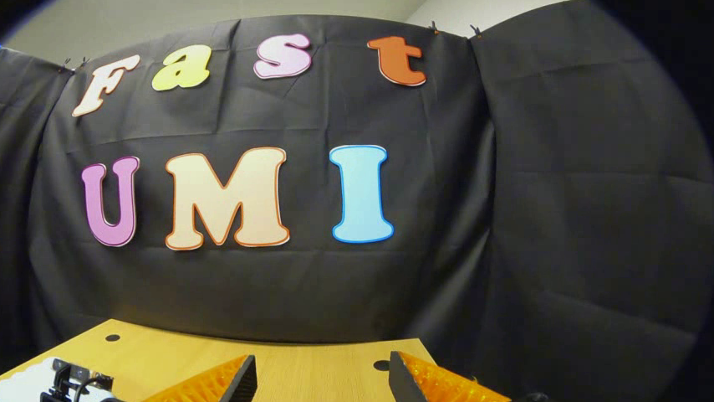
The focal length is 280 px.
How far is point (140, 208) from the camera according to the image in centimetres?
59.3

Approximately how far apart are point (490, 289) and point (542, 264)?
23.2cm

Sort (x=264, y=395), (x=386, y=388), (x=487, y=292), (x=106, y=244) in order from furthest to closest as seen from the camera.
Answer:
(x=487, y=292), (x=106, y=244), (x=386, y=388), (x=264, y=395)

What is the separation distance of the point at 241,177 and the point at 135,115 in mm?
485

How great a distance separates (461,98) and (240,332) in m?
1.144

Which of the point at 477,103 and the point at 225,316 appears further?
the point at 477,103

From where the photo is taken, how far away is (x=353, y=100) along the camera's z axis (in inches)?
30.52

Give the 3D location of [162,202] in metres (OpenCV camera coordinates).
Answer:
(-0.548, -0.018, 0.614)

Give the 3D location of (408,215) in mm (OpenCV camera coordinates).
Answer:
(147, 44, 750)

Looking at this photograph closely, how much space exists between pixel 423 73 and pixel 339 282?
839 mm

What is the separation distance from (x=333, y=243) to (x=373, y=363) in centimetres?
39.3

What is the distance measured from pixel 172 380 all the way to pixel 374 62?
4.014 feet

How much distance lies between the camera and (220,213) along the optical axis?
0.658 metres

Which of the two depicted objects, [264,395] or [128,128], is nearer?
[264,395]

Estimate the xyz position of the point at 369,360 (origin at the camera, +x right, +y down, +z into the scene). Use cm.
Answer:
(4.9, 48.3, 60.1)

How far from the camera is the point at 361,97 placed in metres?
0.781

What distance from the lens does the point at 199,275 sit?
630 mm

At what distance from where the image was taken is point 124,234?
0.563 meters

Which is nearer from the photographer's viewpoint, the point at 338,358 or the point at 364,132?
the point at 338,358

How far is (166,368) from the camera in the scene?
424 mm

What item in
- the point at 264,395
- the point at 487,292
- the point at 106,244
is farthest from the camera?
the point at 487,292

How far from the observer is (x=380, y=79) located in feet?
2.625

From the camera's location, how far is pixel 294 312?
2.216 feet
